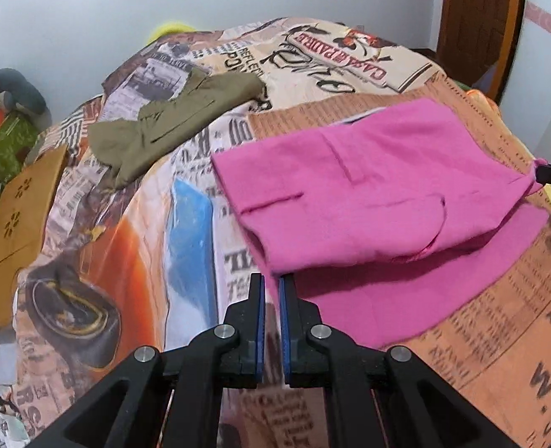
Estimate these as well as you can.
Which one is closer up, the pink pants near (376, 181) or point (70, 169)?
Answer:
The pink pants near (376, 181) is nearer the lens.
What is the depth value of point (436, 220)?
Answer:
It's roughly 150 mm from the lens.
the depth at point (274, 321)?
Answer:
It's about 144 mm away.
